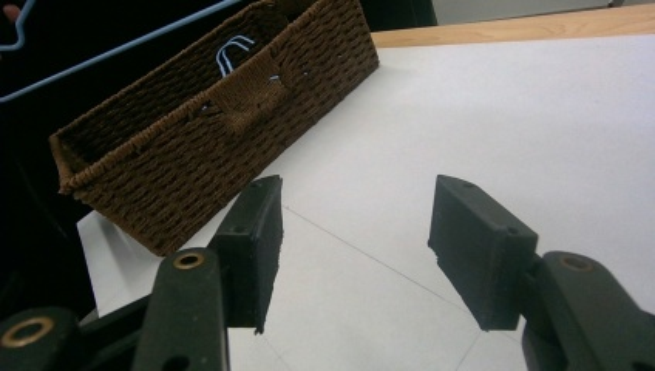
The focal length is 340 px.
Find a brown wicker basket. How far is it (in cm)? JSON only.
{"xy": [162, 152], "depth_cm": 32.2}
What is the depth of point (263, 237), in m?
0.082
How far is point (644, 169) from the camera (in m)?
0.205
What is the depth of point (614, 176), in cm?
21.0
